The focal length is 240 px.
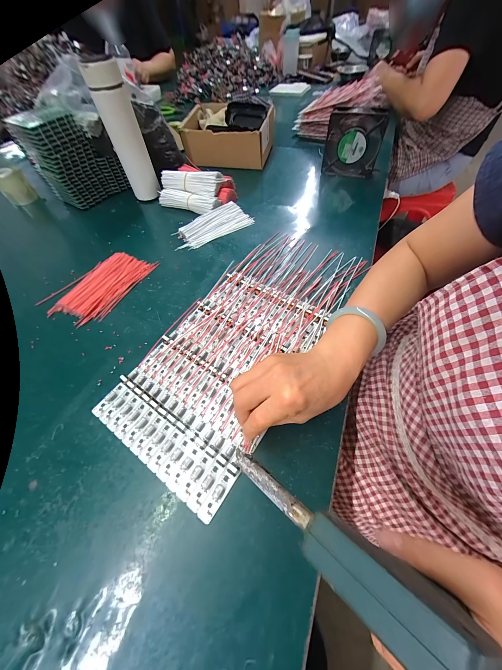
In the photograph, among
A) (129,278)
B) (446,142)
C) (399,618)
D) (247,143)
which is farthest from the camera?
(446,142)

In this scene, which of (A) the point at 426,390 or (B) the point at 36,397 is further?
(B) the point at 36,397

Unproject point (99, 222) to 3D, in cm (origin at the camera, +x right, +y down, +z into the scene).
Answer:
(-34.5, -25.5, 53.5)

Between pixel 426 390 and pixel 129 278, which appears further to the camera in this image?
pixel 129 278

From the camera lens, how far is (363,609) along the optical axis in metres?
0.117

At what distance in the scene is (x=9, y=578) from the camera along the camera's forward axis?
0.213 metres

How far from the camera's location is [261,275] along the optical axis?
0.406m

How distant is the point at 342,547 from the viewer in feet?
0.443

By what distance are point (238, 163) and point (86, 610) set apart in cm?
82.7

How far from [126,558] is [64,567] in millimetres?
56

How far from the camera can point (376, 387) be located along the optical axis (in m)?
0.330

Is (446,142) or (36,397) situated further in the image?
(446,142)

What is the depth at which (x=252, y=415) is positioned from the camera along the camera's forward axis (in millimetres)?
225

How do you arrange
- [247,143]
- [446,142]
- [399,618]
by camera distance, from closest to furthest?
1. [399,618]
2. [247,143]
3. [446,142]

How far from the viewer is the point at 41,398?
303 millimetres

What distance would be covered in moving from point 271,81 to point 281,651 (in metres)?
1.815

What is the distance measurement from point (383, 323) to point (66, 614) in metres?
0.407

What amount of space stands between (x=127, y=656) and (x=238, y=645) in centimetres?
8.8

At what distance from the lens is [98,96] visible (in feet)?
1.394

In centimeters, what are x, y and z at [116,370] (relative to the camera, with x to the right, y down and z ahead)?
(-18.6, 4.9, 32.7)

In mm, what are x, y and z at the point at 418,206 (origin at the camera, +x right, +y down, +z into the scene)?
(738, -567, 1038)

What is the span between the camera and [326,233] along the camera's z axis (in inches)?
18.75

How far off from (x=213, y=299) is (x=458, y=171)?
1.163m
